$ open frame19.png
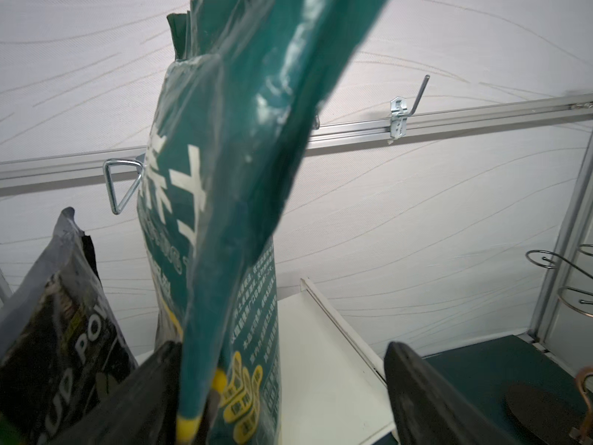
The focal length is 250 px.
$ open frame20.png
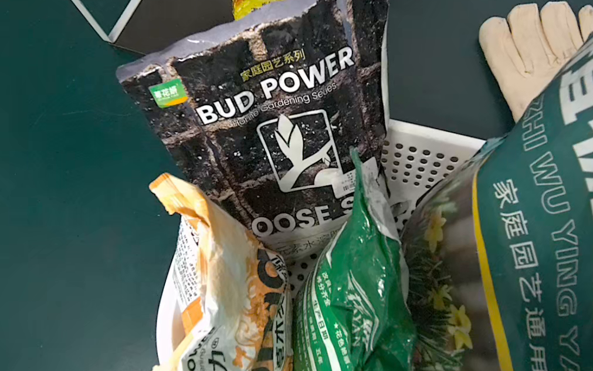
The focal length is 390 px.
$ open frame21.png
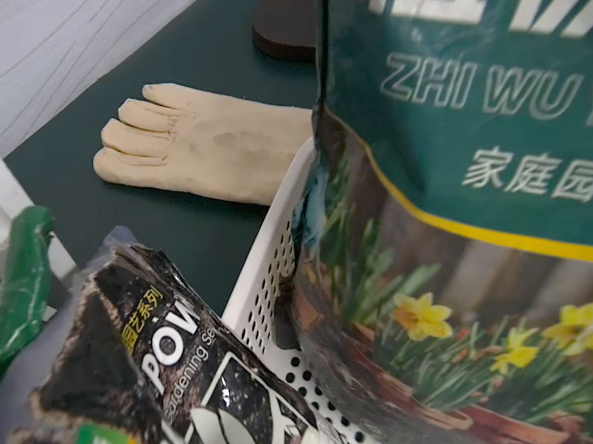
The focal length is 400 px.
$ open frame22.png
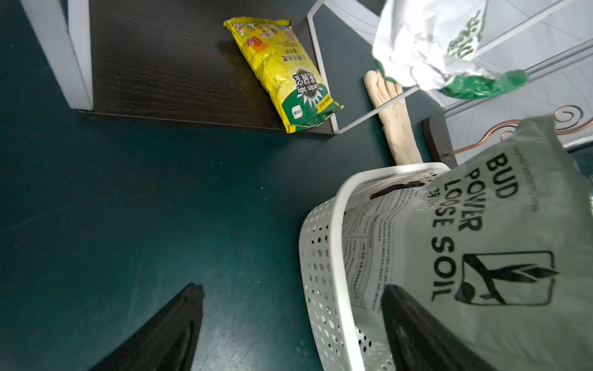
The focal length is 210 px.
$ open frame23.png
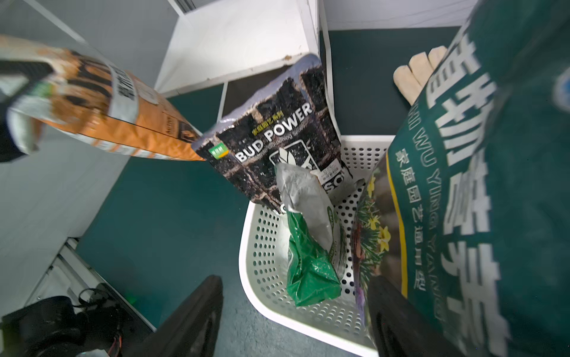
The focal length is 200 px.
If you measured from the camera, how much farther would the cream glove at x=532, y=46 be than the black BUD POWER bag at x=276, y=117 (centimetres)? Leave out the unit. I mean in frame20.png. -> 16.1
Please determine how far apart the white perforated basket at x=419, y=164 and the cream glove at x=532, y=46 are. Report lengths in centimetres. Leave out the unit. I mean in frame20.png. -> 20.9
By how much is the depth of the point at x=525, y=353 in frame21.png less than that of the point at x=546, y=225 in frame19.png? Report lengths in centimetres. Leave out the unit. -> 45.0
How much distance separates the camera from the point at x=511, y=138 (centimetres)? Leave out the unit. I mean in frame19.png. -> 51.3
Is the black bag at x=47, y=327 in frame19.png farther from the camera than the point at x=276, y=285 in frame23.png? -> no
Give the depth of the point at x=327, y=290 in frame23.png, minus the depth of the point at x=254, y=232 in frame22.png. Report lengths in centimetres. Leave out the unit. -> -3.7
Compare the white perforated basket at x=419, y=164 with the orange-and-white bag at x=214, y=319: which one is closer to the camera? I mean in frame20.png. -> orange-and-white bag
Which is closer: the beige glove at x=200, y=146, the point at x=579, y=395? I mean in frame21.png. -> point at x=579, y=395
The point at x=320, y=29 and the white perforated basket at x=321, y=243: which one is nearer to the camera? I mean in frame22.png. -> white perforated basket at x=321, y=243
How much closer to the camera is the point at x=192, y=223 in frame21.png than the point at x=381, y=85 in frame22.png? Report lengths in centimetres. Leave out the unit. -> 5.8
